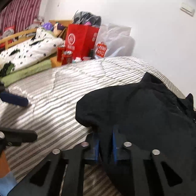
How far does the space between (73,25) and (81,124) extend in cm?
60.1

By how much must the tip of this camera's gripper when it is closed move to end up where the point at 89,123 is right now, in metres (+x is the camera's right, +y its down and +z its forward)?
(-0.024, -0.006, 0.003)

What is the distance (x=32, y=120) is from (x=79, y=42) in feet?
1.783

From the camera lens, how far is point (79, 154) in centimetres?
6.1

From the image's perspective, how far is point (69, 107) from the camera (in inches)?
6.56

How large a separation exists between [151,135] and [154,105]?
8.3 centimetres

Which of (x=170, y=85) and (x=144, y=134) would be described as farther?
(x=170, y=85)

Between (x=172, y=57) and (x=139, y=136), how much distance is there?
0.443 metres

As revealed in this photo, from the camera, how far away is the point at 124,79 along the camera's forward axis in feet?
0.925

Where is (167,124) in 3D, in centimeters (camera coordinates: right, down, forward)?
(14.9, 5.7, 15.4)

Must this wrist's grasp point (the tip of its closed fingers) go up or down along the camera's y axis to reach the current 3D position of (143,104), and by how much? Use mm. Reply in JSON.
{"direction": "up", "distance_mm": 30}

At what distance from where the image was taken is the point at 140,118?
0.531ft

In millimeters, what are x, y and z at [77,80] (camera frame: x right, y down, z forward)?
(-52, -44, 226)

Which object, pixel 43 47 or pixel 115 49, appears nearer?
pixel 115 49

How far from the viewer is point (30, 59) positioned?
649 mm

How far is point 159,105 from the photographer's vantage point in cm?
19.2

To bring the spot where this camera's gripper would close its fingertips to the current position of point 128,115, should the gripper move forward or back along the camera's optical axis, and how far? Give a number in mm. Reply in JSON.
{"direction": "forward", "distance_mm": 36}

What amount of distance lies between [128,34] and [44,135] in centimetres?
59.9

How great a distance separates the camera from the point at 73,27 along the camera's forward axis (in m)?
0.453

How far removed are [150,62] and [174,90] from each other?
20.1 cm

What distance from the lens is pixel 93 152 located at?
0.067 meters

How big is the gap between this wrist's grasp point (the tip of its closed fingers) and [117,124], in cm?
3.0

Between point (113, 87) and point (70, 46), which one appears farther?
point (70, 46)

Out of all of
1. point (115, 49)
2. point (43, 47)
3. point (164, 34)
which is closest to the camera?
point (164, 34)

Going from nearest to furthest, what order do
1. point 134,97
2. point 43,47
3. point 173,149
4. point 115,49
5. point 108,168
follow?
point 108,168, point 173,149, point 134,97, point 115,49, point 43,47

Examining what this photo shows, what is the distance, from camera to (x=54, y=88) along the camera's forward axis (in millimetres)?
192

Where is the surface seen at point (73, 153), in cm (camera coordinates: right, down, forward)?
(-2.0, 4.3, 6.1)
